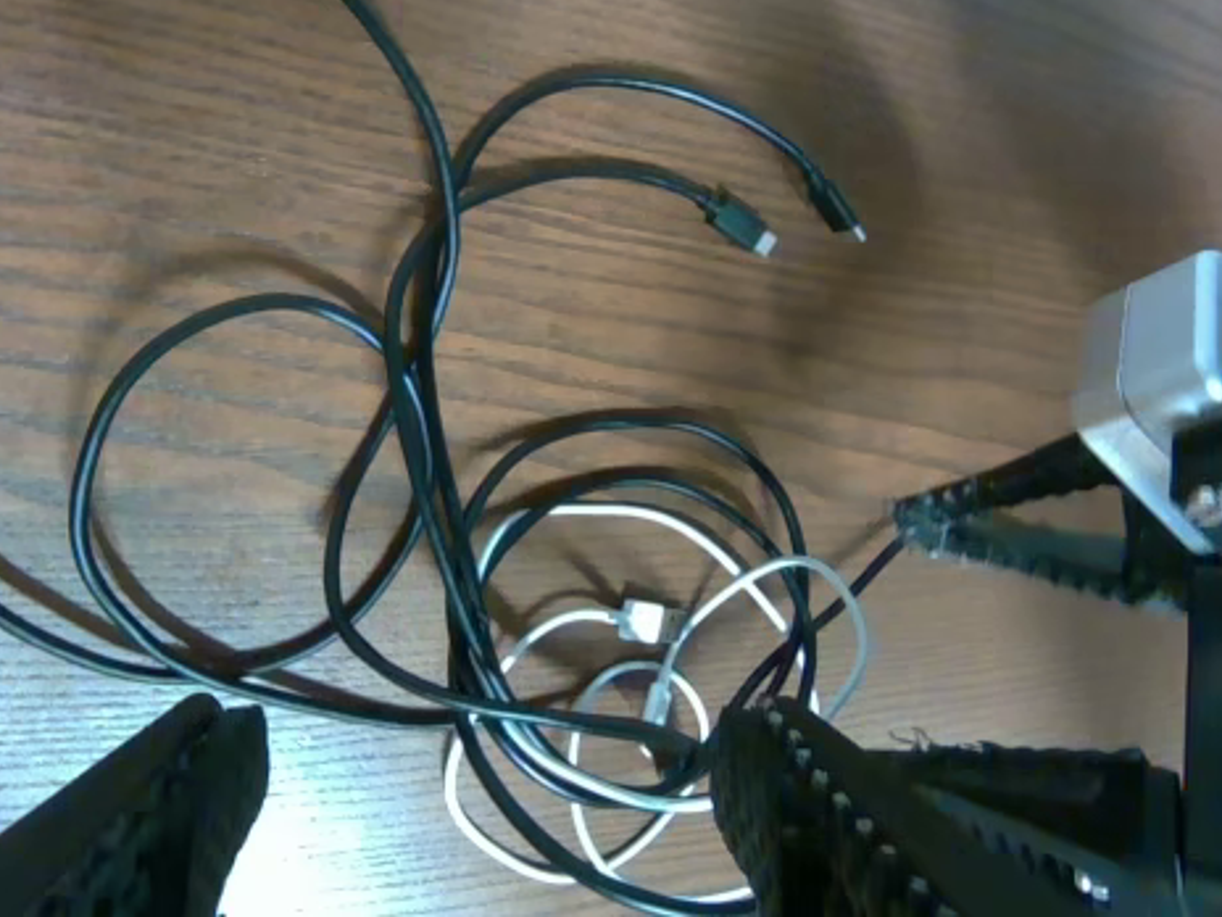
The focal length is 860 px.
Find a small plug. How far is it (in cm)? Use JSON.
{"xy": [736, 220], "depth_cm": 29.5}
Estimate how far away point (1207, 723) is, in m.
0.157
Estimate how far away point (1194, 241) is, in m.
0.404
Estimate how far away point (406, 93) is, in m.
0.253
